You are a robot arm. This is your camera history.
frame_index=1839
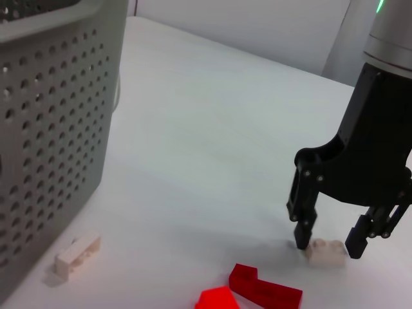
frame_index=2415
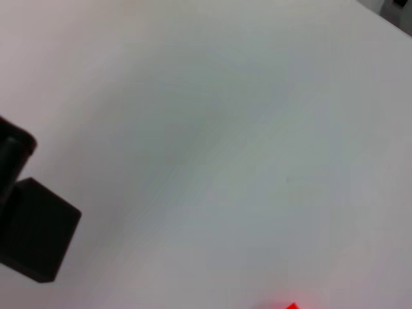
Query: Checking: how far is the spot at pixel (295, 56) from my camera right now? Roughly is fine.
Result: 22 cm
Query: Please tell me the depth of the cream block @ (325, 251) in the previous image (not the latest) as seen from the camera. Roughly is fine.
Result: 31 cm
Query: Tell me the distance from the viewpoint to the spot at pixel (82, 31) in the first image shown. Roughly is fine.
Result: 20 cm
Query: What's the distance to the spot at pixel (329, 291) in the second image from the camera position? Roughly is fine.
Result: 19 cm
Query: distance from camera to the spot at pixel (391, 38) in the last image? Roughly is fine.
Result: 21 cm
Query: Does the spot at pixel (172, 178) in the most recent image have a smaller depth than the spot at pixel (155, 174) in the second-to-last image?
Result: yes
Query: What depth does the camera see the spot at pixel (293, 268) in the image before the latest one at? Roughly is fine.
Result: 30 cm
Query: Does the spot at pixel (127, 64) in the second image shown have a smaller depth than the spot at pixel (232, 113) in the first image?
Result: yes
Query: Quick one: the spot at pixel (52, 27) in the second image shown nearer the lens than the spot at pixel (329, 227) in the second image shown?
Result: no
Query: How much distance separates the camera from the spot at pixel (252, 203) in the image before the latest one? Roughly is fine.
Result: 36 cm
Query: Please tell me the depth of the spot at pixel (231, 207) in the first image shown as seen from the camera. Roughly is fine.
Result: 35 cm
